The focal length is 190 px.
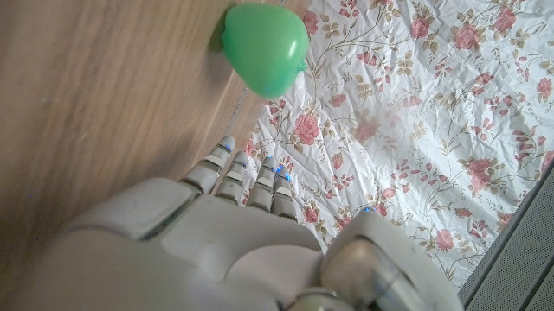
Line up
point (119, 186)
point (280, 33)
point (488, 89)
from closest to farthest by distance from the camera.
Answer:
point (119, 186), point (280, 33), point (488, 89)

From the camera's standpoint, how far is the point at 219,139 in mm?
295

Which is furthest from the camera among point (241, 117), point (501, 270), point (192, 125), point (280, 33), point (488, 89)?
point (501, 270)

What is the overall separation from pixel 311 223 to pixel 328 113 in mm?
320

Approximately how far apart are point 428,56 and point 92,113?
70.8 cm

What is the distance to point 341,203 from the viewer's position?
60.1 cm

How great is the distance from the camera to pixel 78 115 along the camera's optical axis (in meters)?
0.09

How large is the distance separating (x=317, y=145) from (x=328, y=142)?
0.04 m

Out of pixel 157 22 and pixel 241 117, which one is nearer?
pixel 157 22

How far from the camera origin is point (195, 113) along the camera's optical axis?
190 mm

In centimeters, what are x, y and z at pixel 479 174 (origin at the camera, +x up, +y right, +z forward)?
(-3.5, 60.0, 58.4)

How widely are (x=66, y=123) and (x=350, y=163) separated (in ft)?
1.94

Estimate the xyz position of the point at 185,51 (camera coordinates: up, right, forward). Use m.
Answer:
(0.073, -0.067, 0.137)

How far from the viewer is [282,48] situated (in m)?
0.16

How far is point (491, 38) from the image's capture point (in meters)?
0.51

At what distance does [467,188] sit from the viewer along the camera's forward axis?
58.8cm

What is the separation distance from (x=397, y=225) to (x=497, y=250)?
1.08 m

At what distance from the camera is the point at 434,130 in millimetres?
568

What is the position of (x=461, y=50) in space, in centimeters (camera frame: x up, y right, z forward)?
(27.7, 48.4, 51.8)

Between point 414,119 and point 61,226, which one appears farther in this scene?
point 414,119

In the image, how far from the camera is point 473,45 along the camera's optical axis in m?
0.51

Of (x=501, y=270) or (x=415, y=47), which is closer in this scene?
(x=415, y=47)

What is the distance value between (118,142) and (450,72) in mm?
737
